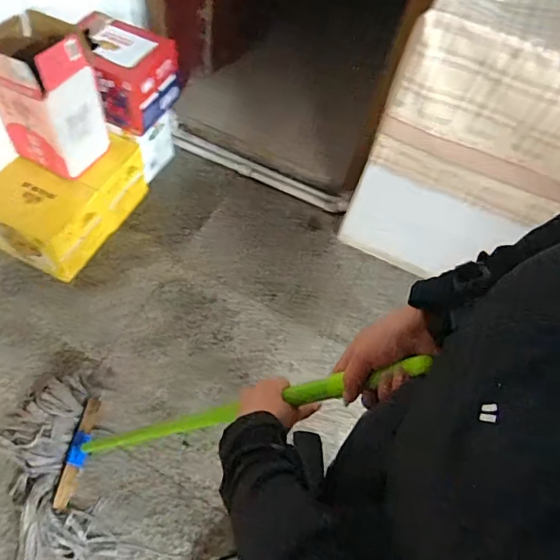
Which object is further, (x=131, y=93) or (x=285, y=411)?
(x=131, y=93)

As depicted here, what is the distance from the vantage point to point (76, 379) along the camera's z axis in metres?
1.367

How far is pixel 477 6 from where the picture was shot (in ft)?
3.663

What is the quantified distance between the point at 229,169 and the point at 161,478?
1228 mm

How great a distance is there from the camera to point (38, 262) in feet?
4.983

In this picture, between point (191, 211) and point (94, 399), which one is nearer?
point (94, 399)

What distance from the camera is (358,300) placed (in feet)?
5.546

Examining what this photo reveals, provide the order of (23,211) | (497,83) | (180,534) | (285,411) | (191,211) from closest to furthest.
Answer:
1. (285,411)
2. (497,83)
3. (180,534)
4. (23,211)
5. (191,211)

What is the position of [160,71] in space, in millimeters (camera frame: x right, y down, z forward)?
(-399, -696, 1482)

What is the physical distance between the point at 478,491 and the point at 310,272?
54.49 inches

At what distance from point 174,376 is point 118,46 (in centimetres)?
107.3

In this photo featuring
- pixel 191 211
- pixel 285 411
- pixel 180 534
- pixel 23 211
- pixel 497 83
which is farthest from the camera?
pixel 191 211

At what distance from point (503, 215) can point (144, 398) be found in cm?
117.7

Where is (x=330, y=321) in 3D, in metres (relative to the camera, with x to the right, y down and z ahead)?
(0.169, 0.137, 1.639)

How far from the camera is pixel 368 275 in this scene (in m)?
1.758

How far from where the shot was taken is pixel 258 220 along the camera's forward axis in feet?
6.078

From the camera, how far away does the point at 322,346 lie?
1573 mm

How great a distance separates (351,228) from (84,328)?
3.275 feet

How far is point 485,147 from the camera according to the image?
1.262 m

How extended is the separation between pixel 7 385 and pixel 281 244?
104.6cm

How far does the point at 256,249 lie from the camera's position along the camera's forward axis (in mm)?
1787

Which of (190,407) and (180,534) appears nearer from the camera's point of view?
(180,534)

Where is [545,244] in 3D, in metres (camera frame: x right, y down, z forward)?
(0.224, -0.031, 0.415)
